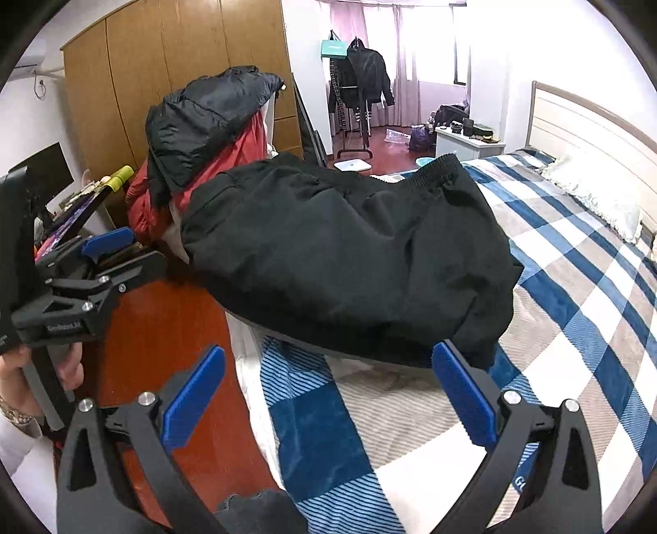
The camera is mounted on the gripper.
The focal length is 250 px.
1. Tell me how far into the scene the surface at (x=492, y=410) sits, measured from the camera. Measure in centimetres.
6.4 cm.
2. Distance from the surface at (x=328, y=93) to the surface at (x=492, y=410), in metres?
2.704 m.
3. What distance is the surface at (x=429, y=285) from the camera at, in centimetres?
28.2 cm.
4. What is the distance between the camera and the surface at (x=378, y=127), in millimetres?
3486 mm.
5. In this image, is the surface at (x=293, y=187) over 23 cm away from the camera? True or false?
True.
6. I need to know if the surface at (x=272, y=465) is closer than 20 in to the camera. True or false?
True.
